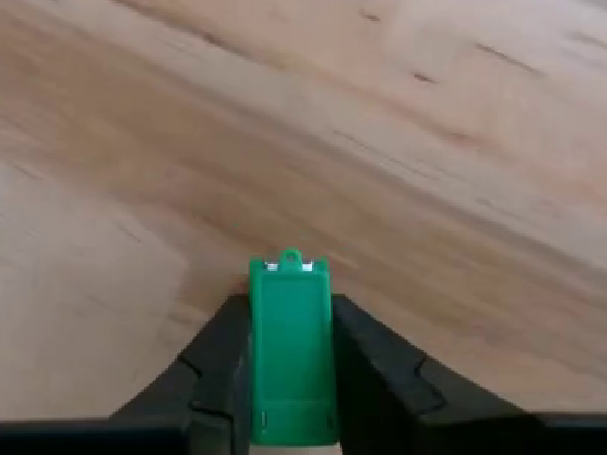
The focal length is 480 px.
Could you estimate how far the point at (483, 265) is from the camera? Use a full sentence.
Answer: The point at (483, 265) appears at a camera distance of 0.12m.
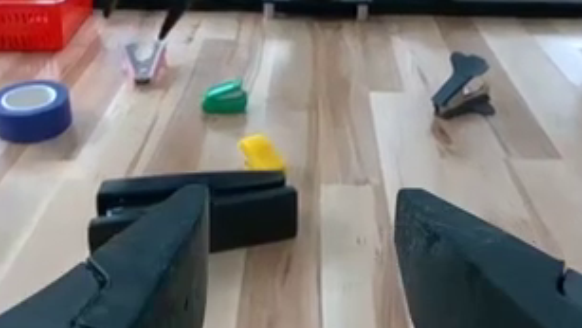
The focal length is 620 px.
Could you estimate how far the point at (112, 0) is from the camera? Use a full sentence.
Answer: The point at (112, 0) appears at a camera distance of 0.51m.
